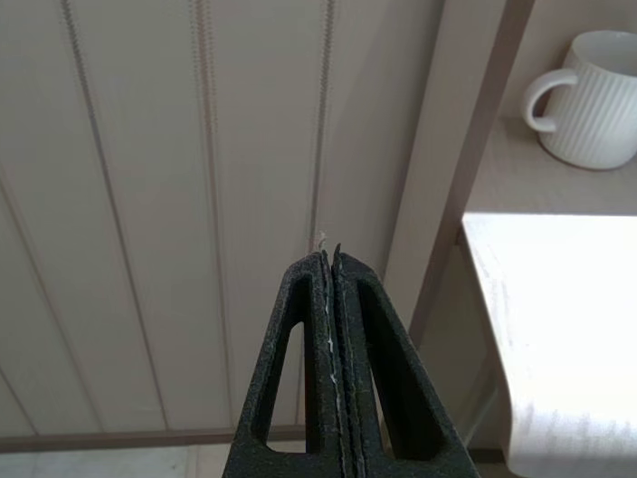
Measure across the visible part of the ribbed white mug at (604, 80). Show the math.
Real span: about 13.0 cm
Edges: (560, 159), (631, 33)
Apparent span = sqrt((631 - 560)^2 + (159 - 33)^2) = 145 px
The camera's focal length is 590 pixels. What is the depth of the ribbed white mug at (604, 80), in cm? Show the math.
Distance = focal length * real span / apparent span = 590 * 13.0 / 145 = 52.9 cm
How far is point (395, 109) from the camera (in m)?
0.653
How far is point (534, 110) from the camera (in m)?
0.571
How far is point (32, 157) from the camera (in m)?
0.694
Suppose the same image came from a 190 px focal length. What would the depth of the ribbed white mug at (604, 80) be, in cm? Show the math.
Distance = focal length * real span / apparent span = 190 * 13.0 / 145 = 17.0 cm
